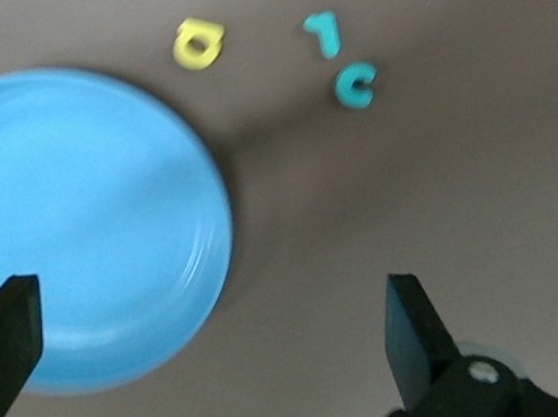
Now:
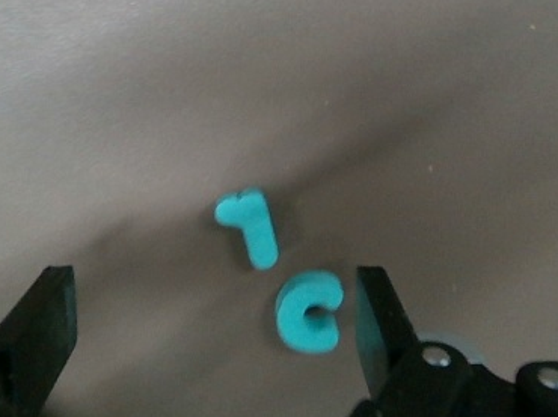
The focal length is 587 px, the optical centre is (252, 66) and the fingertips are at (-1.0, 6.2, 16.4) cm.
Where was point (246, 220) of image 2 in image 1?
[321, 30]
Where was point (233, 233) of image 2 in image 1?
[313, 37]
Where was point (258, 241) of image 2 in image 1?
[327, 42]
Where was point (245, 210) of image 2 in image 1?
[321, 23]
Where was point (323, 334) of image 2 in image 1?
[362, 96]
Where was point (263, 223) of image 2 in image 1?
[331, 31]
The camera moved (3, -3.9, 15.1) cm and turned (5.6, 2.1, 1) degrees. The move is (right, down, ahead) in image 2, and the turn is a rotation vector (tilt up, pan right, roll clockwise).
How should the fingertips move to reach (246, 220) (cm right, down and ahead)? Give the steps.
Same point in image 1: (321, 30)
Lens distortion: small
Corrected for the turn = (321, 30) rotated by (-5.6, -2.1, -1) degrees = (299, 86)
Parallax in y = 86 - 220 = -134 px
Pixels from centre = 86 - 66 = 20 px
Depth = (focal length * move down - pixels from centre * move ahead) / parallax = (587 * (-3.9) - 20 * 15.1) / (-134) = (-2289.3 - 302) / (-134) = -2591.3 / (-134) = 19.3 cm
Right of the camera = (x - centre x) * depth / focal length = (246 - 252) * 19.3 / 587 = -0.2 cm
Down from the camera = (y - centre y) * depth / focal length = (220 - 66) * 19.3 / 587 = 5.1 cm
From the fingertips = (right, down, depth) - fingertips = (-0.2, 5.1, 19.3) - (-1.0, 6.2, 16.4) = (0.8, -1.1, 2.9) cm
Between the fingers? no
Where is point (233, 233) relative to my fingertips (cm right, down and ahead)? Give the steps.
Same point in image 1: (313, 37)
Lens distortion: small
Corrected for the turn = (313, 37) rotated by (-5.6, -2.1, -1) degrees = (291, 94)
Parallax in y = 94 - 233 = -139 px
Pixels from centre = 94 - 66 = 28 px
Depth = (focal length * move down - pixels from centre * move ahead) / parallax = (587 * (-3.9) - 28 * 15.1) / (-139) = (-2289.3 - 422.8) / (-139) = -2712.1 / (-139) = 19.5 cm
Right of the camera = (x - centre x) * depth / focal length = (233 - 252) * 19.5 / 587 = -0.6 cm
Down from the camera = (y - centre y) * depth / focal length = (233 - 66) * 19.5 / 587 = 5.5 cm
From the fingertips = (right, down, depth) - fingertips = (-0.6, 5.5, 19.5) - (-1.0, 6.2, 16.4) = (0.4, -0.7, 3.1) cm
Between the fingers? no
